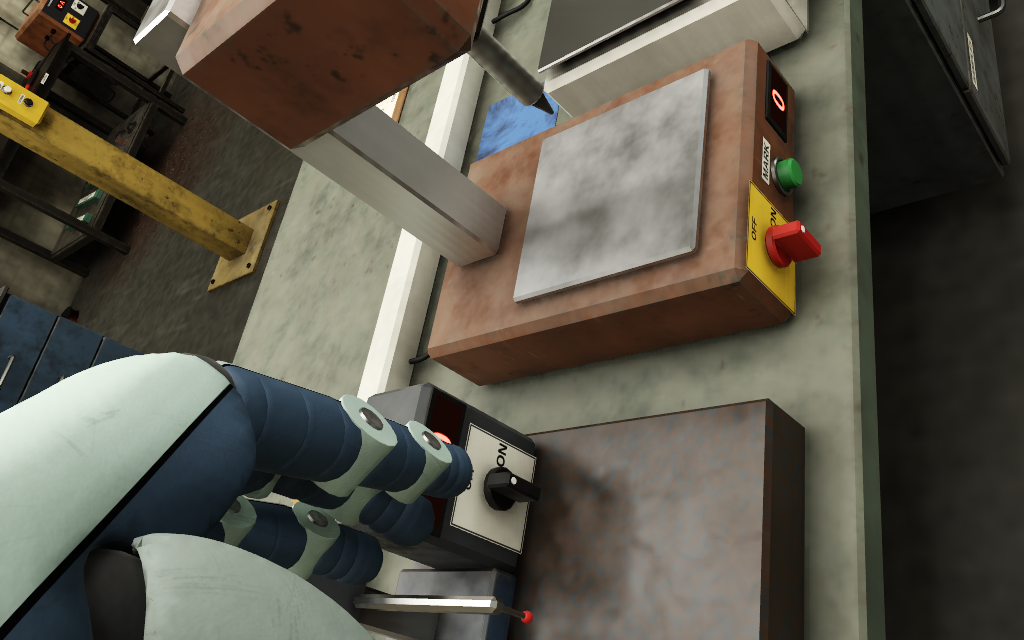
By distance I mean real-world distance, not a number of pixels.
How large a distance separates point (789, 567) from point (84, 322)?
214.74 inches

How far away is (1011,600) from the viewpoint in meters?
1.275

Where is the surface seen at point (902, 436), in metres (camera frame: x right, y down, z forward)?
(0.695, 0.207, 1.498)

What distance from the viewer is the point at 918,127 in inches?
55.41

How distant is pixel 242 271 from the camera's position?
12.585 feet

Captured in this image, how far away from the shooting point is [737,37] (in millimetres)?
849

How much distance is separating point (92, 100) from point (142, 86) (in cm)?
58.2

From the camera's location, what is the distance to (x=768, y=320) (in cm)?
69.9

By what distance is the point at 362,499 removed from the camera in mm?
176

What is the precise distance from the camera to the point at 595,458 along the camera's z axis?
70.0 centimetres

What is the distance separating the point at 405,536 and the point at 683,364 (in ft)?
1.990

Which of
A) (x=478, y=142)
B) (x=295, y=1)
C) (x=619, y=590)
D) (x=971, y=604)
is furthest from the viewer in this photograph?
(x=971, y=604)

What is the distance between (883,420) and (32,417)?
1.629 meters

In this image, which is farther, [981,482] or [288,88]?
[981,482]

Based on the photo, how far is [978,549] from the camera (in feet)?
4.384

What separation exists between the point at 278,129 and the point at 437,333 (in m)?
0.286

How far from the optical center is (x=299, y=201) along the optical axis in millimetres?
1521

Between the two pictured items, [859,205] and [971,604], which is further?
[971,604]

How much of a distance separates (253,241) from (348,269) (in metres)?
2.815

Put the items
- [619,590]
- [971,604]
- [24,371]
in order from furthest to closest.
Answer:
[24,371] > [971,604] > [619,590]

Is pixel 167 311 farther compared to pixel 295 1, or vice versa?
pixel 167 311

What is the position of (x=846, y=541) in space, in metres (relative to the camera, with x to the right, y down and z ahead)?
(0.235, 0.156, 0.591)

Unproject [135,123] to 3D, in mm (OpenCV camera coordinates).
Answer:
(-2479, -1294, 5544)
